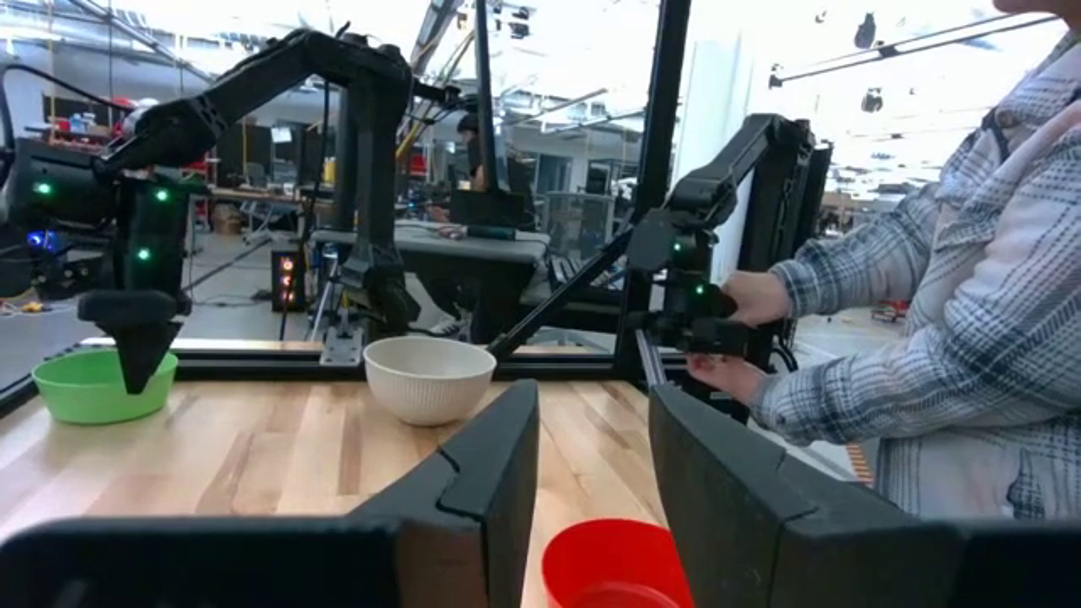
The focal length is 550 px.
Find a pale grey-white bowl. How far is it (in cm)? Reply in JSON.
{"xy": [418, 382], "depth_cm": 57.3}
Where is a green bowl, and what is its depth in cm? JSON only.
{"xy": [98, 397], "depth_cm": 53.1}
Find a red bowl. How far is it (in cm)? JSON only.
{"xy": [610, 564], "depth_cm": 38.3}
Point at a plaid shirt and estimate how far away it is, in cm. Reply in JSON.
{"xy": [963, 394], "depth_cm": 41.9}
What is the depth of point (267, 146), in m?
4.057
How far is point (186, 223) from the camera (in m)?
0.517
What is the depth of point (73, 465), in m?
0.468
